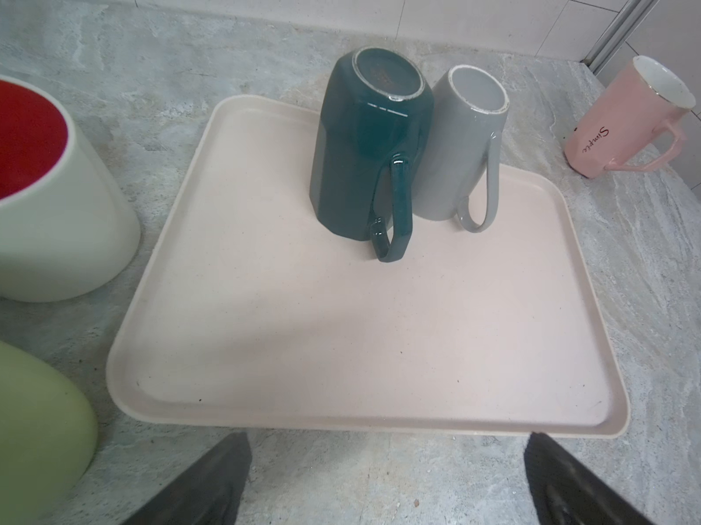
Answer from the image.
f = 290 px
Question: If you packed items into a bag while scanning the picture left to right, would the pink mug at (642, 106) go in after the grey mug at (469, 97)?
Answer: Yes.

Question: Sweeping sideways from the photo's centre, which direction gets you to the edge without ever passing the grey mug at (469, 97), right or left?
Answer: Left.

